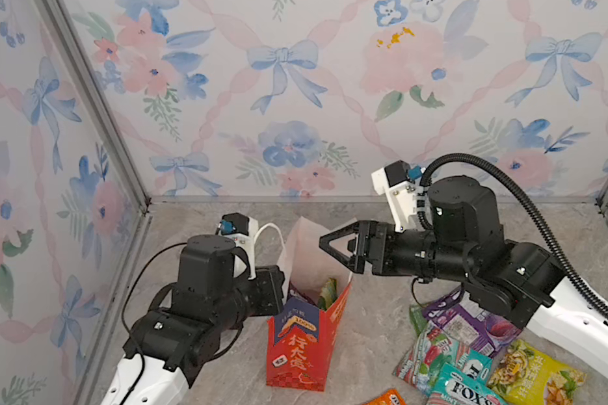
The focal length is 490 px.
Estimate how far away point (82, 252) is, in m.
1.006
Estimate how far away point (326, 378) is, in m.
0.931
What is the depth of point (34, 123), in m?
0.852
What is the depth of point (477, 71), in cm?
100.3
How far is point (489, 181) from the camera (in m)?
1.230
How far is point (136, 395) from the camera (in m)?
0.473
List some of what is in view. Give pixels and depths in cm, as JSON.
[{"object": "pink fruit candy packet", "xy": [428, 347], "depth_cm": 93.4}]
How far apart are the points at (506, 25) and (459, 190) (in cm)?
58.4
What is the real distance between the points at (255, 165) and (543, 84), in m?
0.679
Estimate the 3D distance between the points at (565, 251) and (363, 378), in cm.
57.2
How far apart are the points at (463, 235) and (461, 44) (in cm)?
58.9
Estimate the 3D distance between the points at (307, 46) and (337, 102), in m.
0.139
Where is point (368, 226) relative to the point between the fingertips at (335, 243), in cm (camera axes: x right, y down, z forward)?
4.2, -1.9, -8.9
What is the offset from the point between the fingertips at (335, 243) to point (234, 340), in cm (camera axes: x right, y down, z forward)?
-13.9, 13.4, -0.3
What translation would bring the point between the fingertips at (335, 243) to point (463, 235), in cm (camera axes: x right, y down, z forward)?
14.2, -0.6, -14.6
